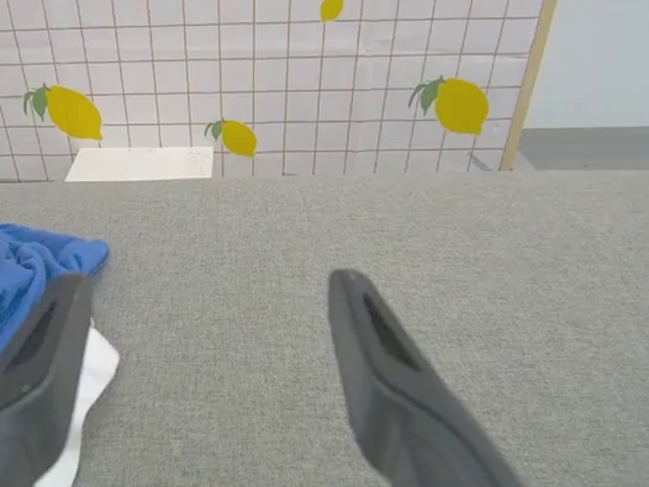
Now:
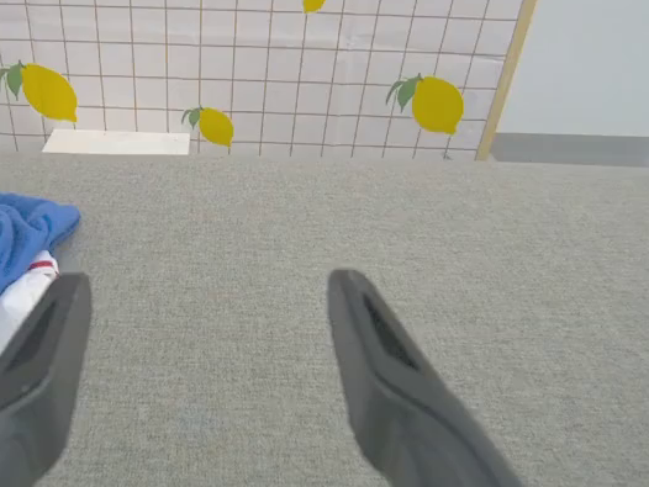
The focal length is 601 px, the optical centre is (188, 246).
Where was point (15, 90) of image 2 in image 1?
[40, 112]
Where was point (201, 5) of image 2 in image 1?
[220, 20]
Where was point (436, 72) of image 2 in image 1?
[458, 73]
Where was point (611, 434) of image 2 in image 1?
[639, 458]
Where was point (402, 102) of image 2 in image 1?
[425, 105]
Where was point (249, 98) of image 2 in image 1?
[271, 108]
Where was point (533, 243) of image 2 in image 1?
[558, 259]
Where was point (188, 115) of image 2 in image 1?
[211, 128]
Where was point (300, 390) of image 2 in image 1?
[327, 421]
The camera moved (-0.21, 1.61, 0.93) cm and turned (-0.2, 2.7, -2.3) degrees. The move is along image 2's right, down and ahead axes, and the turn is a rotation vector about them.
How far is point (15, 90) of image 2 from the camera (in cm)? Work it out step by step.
Same point in image 1: (40, 112)
Lens distortion: small
Corrected for the turn = (40, 112) rotated by (0.2, -2.7, 2.3) degrees = (15, 102)
Parallax in y = 102 - 90 = 12 px
Pixels from centre = 102 - 246 = -144 px
Depth = (focal length * move down - pixels from centre * move ahead) / parallax = (601 * 1.61 - (-144) * 0.93) / 12 = (967.61 - (-133.92)) / 12 = 1101.53 / 12 = 91.8 cm
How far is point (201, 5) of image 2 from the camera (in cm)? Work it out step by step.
Same point in image 1: (220, 20)
Lens distortion: small
Corrected for the turn = (220, 20) rotated by (0.2, -2.7, 2.3) degrees = (201, 19)
Parallax in y = 19 - 5 = 14 px
Pixels from centre = 19 - 246 = -227 px
Depth = (focal length * move down - pixels from centre * move ahead) / parallax = (601 * 1.61 - (-227) * 0.93) / 14 = (967.61 - (-211.11)) / 14 = 1178.72 / 14 = 84.2 cm
